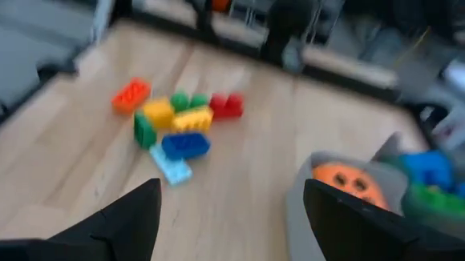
Q: What is the remaining forward travel for the fingers to reach the green brick at (x=145, y=134)? A rough figure will do.
A: About 236 mm
Q: Which is closer to your fingertips, the orange brick at (x=131, y=96) or the blue brick at (x=184, y=145)?
A: The blue brick
Q: How far across, left or right, is the green brick at (x=145, y=134) from the jaws? A rough figure will do.
A: 98 mm left
